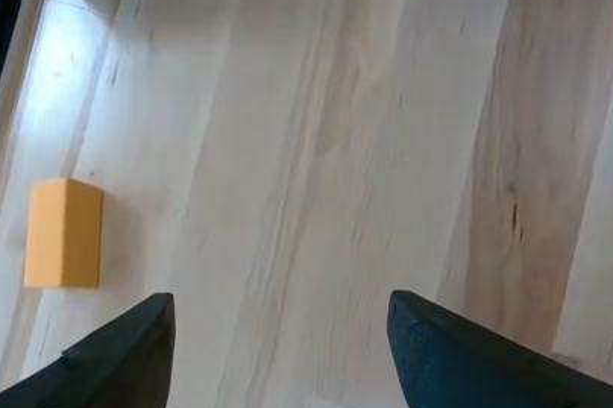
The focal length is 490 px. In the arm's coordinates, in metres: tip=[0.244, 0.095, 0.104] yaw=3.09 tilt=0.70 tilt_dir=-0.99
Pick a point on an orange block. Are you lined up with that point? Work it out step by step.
Orange block: at (64, 234)
Spot straight below the gripper: (390, 323)
Offset right in the picture ≈ -0.165 m
Offset up in the picture ≈ 0.050 m
Picture right, in the arm's axes = (cos(yaw), sin(yaw)) = (cos(3.09), sin(3.09)) = (-0.999, 0.052)
Picture up, in the arm's axes = (-sin(yaw), cos(yaw)) = (-0.052, -0.999)
Move = offset right × picture right + offset up × picture up = -0.165 × (-0.999, 0.052) + 0.050 × (-0.052, -0.999) = (0.162, -0.059) m
Goal = tip + move = (0.244, 0.095) + (0.162, -0.059) = (0.406, 0.036) m
Length of the move = √(0.162² + (-0.059)²) = 0.172 m
Lined up (within 0.02 m)? 0.172 ≥ 0.02, so no
